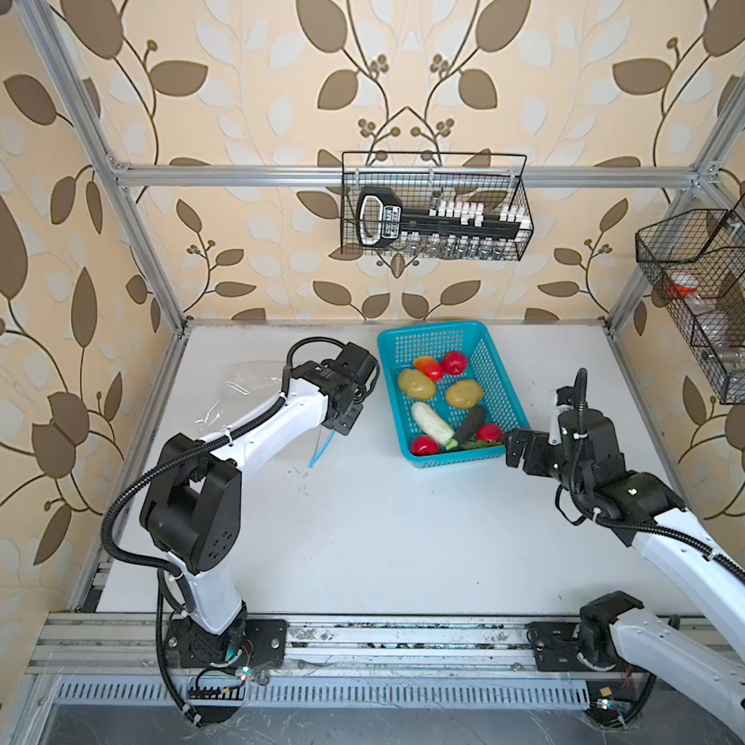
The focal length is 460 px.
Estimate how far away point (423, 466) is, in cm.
93.7
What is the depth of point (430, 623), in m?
0.783
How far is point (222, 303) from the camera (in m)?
1.215
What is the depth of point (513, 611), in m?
0.787
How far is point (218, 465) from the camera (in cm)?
48.6
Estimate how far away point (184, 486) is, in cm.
52.5
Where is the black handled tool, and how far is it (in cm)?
(382, 217), 84.7 cm
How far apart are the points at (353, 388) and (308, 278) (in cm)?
52.7
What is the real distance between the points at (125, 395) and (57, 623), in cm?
44.3
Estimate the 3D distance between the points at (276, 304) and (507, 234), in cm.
62.4
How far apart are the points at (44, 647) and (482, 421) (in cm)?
89.5
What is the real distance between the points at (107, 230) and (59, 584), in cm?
67.8
